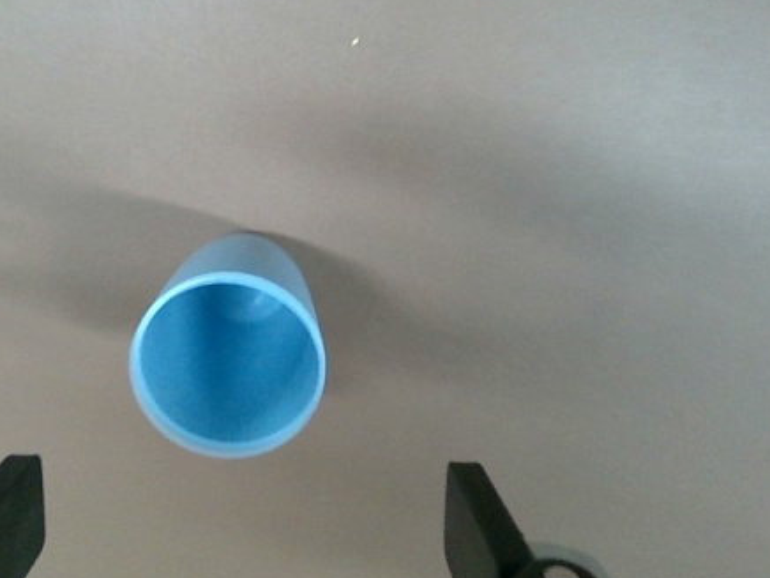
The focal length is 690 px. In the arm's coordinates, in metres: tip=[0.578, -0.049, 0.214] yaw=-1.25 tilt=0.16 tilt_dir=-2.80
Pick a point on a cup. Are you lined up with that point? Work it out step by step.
Cup: pixel (230, 352)
Spot straight below the gripper: (266, 260)
Offset right in the picture ≈ -0.020 m
Offset up in the picture ≈ -0.040 m
Picture right, in the arm's axes = (cos(yaw), sin(yaw)) = (cos(-1.25), sin(-1.25)) = (0.315, -0.949)
Picture up, in the arm's axes = (-sin(yaw), cos(yaw)) = (0.949, 0.315)
Move = offset right × picture right + offset up × picture up = -0.020 × (0.315, -0.949) + (-0.040) × (0.949, 0.315) = (-0.044, 0.006) m
Target = tip + move = (0.578, -0.049) + (-0.044, 0.006) = (0.534, -0.043) m
Distance to move = √((-0.044)² + 0.006²) = 0.044 m
Lined up (within 0.02 m)? 0.044 ≥ 0.02, so no
